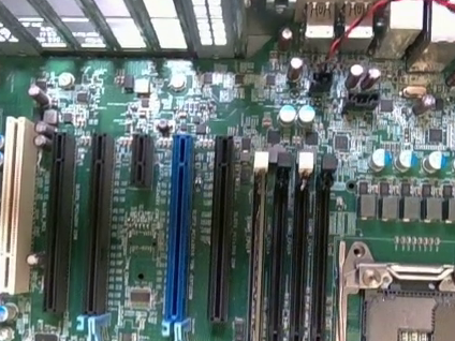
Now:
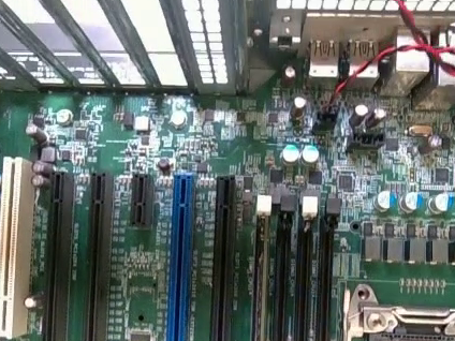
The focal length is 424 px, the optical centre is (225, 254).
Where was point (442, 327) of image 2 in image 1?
[436, 283]
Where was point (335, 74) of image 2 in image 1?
[330, 35]
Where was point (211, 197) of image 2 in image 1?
[210, 158]
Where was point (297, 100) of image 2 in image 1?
[294, 60]
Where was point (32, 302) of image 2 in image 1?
[34, 260]
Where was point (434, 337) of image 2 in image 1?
[428, 293]
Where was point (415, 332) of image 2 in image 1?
[410, 289]
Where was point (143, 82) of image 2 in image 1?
[144, 45]
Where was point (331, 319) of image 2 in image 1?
[327, 276]
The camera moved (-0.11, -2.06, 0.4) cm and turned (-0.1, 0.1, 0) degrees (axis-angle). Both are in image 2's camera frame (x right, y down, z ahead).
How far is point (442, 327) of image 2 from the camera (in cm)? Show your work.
Match in image 1: (436, 283)
Lens distortion: small
Without the rotation = (436, 283) rotated by (0.1, -0.1, 0) degrees = (435, 282)
Parallax in y = 282 - 327 = -45 px
Pixels from centre = 282 - 254 = 28 px
Depth = (focal length * move down - pixels from centre * move ahead) / parallax = (424 * (-2.06) - 28 * 0.4) / (-45) = (-873.44 - 11.2) / (-45) = -884.64 / (-45) = 19.7 cm
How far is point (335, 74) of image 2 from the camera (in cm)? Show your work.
Match in image 1: (330, 35)
Lens distortion: small
Without the rotation = (330, 35) rotated by (0.1, -0.1, 0) degrees = (329, 34)
Parallax in y = 34 - 74 = -40 px
Pixels from centre = 34 - 254 = -220 px
Depth = (focal length * move down - pixels from centre * move ahead) / parallax = (424 * (-2.06) - (-220) * 0.4) / (-40) = (-873.44 - (-88)) / (-40) = -785.44 / (-40) = 19.6 cm
